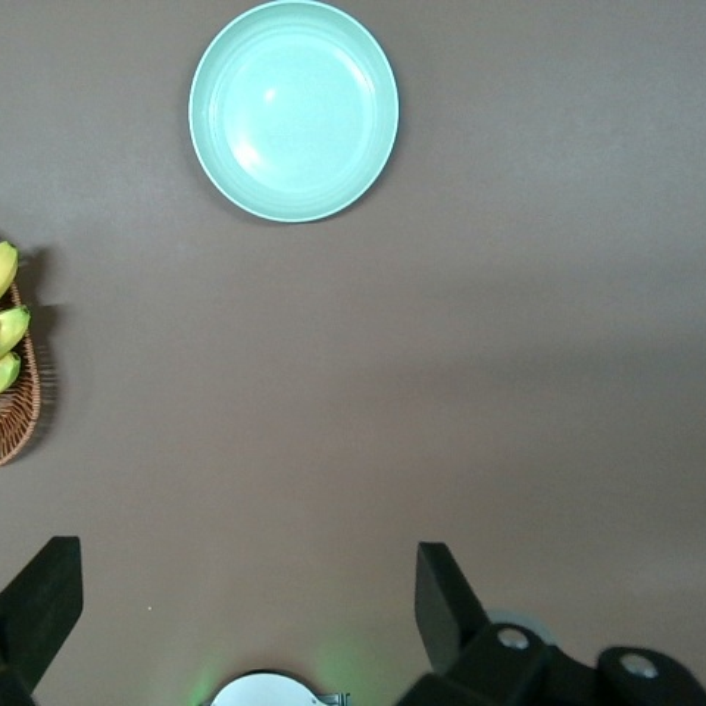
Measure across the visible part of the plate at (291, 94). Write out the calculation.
Actual size ≈ 19.7 cm
Edge pixels: (189, 111), (397, 111)
Apparent size = 397 − 189 = 208 px
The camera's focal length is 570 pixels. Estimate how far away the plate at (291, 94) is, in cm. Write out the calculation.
Distance from the camera = focal length × actual size ÷ apparent size = 570 × 19.7 ÷ 208 = 54.0 cm
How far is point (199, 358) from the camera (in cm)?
61.8
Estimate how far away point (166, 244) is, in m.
0.590
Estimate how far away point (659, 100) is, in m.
0.552
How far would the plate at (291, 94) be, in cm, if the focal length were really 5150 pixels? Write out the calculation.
Distance from the camera = focal length × actual size ÷ apparent size = 5150 × 19.7 ÷ 208 = 487.8 cm
